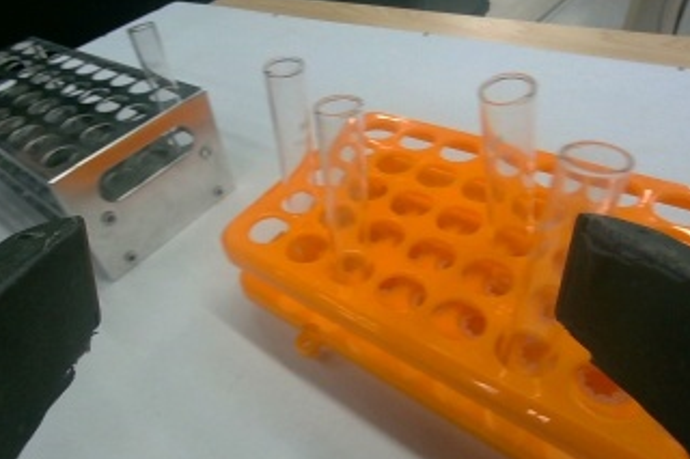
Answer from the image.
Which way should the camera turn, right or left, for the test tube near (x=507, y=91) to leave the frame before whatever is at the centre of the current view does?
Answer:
left
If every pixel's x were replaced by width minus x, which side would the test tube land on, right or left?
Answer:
left
